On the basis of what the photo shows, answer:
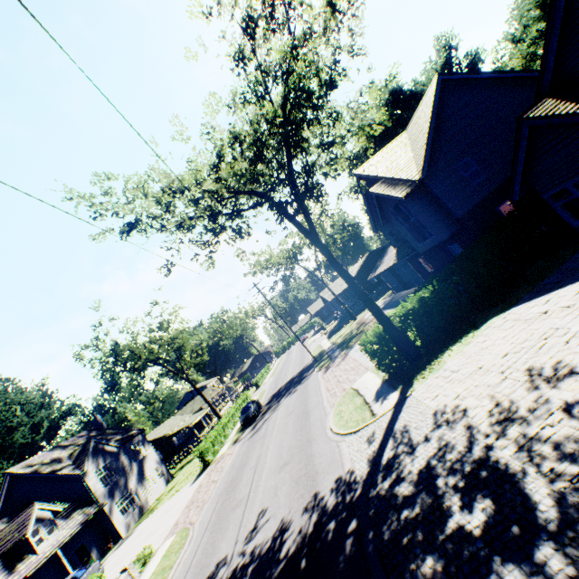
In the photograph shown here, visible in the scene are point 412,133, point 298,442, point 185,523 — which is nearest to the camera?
point 298,442

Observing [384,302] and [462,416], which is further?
[384,302]

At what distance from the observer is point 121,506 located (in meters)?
27.6

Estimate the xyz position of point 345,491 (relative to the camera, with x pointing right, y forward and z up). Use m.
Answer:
(1.66, 8.63, -6.03)

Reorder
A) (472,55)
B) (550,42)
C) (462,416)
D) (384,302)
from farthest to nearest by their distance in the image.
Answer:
(472,55), (384,302), (550,42), (462,416)

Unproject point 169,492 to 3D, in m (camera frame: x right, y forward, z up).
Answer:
(-12.02, 29.03, -20.37)

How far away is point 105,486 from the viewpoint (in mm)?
28016

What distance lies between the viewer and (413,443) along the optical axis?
27.0ft

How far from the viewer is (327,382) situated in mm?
21562

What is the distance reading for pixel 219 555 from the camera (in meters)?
10.8

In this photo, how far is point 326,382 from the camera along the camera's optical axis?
21984 millimetres

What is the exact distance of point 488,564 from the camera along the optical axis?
4434 millimetres

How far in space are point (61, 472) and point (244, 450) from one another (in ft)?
59.9

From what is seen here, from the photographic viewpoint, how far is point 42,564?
2114 centimetres

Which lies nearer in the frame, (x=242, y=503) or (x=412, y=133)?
(x=242, y=503)

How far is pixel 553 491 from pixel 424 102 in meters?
22.6

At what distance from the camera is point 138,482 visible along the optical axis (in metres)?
31.1

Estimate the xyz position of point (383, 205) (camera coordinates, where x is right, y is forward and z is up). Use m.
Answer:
(7.05, 21.80, 6.30)

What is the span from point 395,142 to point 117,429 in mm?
44581

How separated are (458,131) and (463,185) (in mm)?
3542

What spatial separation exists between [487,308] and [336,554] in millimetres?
10946

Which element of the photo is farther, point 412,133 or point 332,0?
point 412,133

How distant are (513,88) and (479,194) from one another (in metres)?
7.52
